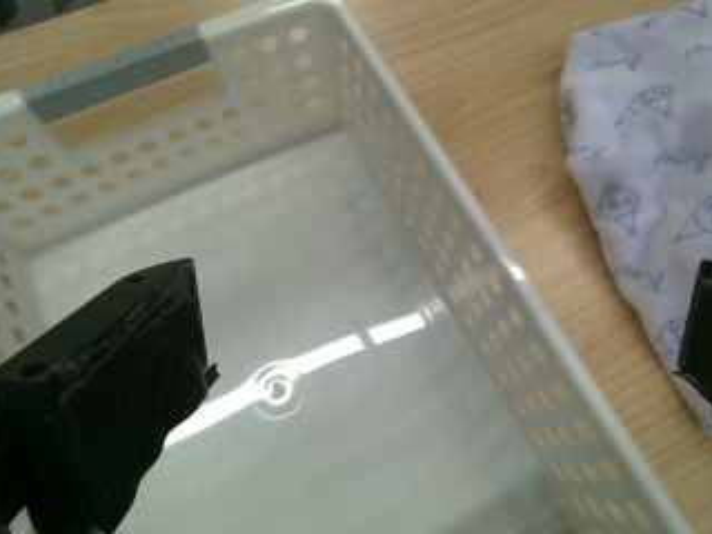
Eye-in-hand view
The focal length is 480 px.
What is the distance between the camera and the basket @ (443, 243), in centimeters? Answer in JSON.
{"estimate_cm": 21.7}
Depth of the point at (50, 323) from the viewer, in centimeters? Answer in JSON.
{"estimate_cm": 26.0}
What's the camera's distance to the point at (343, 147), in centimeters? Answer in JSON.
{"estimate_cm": 28.7}
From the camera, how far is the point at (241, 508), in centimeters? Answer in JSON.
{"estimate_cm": 22.1}
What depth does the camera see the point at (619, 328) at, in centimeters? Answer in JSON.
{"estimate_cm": 23.9}
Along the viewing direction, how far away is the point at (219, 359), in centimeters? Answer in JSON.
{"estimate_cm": 24.7}
